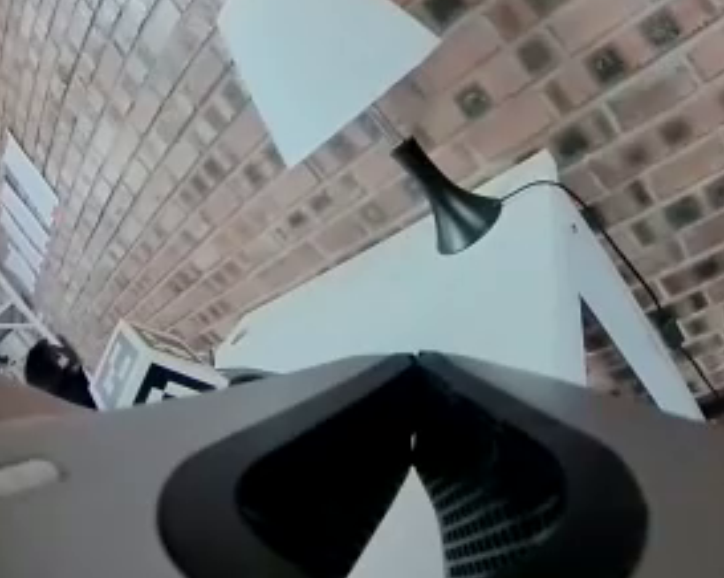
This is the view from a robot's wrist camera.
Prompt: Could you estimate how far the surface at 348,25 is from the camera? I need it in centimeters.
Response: about 29.1 centimeters

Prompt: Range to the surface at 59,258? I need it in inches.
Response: about 55.1 inches

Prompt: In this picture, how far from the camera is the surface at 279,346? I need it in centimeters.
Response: about 66.4 centimeters

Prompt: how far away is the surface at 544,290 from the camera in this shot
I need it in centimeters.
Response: about 29.7 centimeters

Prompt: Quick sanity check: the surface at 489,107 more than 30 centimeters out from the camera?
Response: yes

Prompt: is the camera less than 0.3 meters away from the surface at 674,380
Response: no

